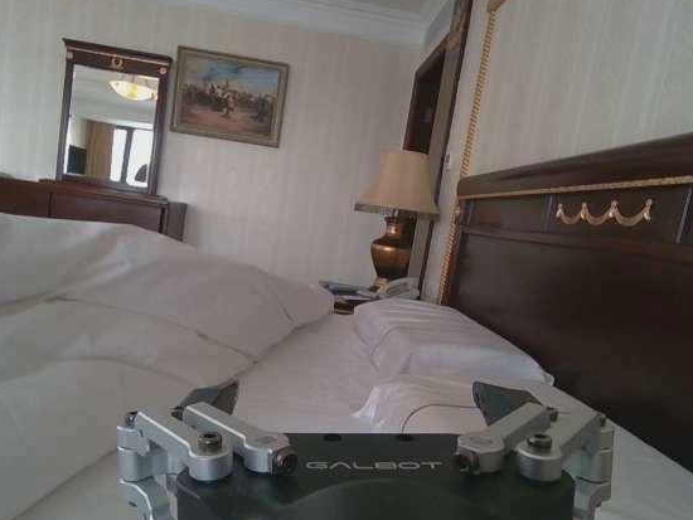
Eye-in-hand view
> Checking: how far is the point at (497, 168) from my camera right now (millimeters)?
1901 millimeters
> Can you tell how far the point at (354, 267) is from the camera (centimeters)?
385 centimeters
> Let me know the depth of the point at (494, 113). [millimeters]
2011 millimeters
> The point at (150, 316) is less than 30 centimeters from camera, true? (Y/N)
N
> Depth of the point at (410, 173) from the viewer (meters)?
2.42 meters
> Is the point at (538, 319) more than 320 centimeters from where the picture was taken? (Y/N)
N
